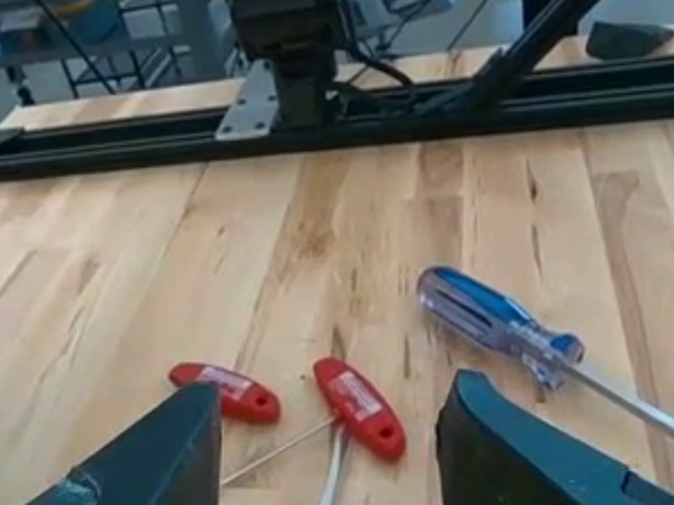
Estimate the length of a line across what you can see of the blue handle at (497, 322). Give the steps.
Real size: about 3.0 cm
Edge pixels: (483, 345), (512, 299)
Size in pixels = sqrt((512 - 483)^2 + (345 - 299)^2) = 54 px
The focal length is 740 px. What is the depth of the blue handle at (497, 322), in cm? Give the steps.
Distance from the camera = focal length * real size / size in pixels = 740 * 3.0 / 54 = 41.1 cm
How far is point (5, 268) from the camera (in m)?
0.606
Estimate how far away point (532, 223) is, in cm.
49.9
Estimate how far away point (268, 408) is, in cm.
40.3
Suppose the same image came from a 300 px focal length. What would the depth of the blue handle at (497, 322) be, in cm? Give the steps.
Distance from the camera = focal length * real size / size in pixels = 300 * 3.0 / 54 = 16.7 cm
